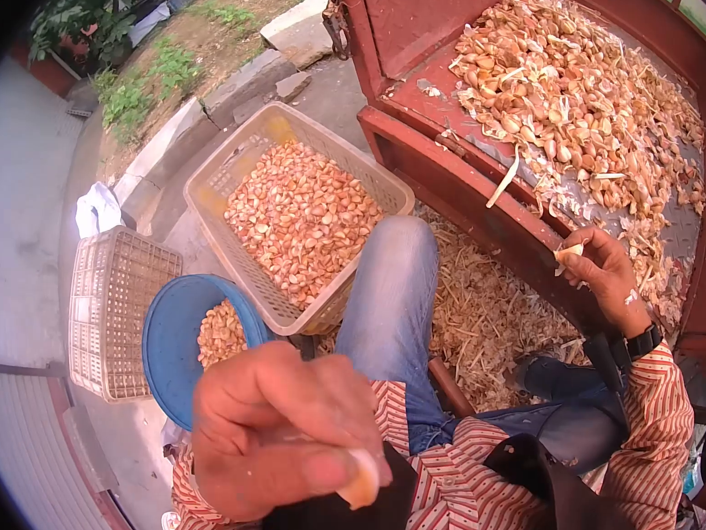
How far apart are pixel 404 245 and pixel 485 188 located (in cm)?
13.9

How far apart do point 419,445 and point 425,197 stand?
0.464 m

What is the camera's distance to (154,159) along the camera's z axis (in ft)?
3.375

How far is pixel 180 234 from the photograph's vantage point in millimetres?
998

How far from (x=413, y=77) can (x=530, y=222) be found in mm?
298

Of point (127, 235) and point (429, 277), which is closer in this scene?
point (429, 277)

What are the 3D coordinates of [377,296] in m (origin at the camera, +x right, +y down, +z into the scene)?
(0.033, 0.042, 0.377)

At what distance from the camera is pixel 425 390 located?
377 millimetres

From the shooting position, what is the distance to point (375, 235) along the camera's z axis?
41.0cm

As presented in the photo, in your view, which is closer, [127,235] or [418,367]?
[418,367]

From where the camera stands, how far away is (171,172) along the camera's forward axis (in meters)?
1.096

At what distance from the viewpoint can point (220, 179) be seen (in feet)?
2.455

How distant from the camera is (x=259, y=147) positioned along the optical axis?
787 millimetres

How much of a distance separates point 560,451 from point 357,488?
1.172ft

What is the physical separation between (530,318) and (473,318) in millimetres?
148

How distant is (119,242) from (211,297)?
0.436m

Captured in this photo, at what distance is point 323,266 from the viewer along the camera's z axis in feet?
2.232

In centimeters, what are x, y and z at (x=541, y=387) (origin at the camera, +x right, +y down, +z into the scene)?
(40.8, 27.1, 46.6)

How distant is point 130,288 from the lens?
71.3cm

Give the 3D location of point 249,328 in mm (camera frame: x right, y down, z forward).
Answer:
(-174, 105, 438)
